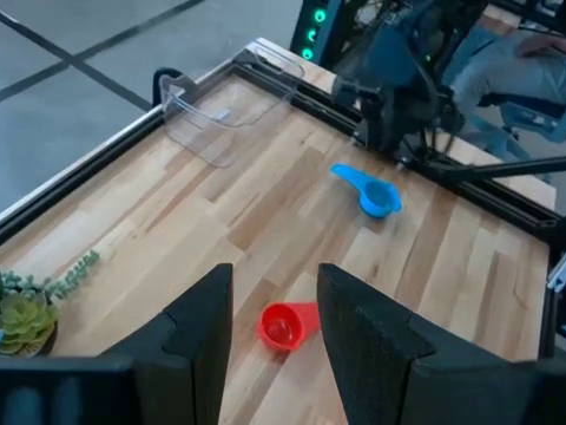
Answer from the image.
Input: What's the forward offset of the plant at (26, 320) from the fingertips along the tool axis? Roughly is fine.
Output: 24cm.
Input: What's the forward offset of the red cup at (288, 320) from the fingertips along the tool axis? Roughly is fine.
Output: 34cm.
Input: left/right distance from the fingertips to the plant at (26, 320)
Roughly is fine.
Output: Left 24cm.
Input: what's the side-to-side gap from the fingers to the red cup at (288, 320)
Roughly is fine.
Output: Right 5cm.
